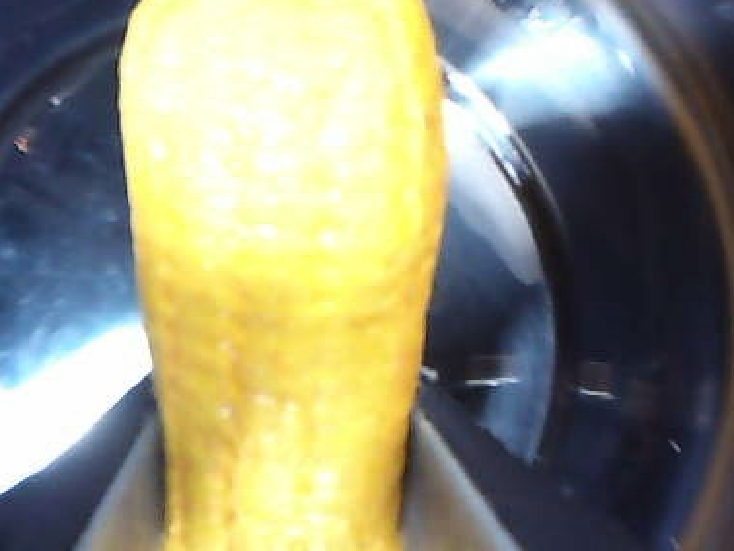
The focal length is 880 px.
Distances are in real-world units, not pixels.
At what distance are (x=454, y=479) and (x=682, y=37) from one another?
0.336 feet

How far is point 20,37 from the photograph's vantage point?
0.162 metres

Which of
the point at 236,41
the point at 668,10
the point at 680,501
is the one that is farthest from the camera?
the point at 680,501

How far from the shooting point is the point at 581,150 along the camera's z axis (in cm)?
18.5

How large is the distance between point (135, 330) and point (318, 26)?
0.379ft

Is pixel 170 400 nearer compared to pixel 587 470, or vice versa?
pixel 170 400

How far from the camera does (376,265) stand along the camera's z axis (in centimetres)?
9.6

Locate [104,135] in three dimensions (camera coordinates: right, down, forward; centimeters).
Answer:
(-5.4, -2.9, 17.7)

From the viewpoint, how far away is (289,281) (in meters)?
0.094

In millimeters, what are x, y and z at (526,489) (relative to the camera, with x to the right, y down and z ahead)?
(17, 23, 98)

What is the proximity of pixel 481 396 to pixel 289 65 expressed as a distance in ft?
0.411

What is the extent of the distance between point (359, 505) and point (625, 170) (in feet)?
0.339

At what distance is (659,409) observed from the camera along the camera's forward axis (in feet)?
0.611

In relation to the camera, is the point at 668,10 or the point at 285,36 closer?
the point at 285,36

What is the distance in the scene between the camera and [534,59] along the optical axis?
18.0 cm

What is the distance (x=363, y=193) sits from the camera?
0.092 meters

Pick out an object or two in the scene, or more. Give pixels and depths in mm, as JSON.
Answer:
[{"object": "shiny inner bowl", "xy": [590, 343], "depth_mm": 195}, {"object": "yellow corn", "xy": [283, 343], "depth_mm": 97}]

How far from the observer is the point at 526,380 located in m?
0.199
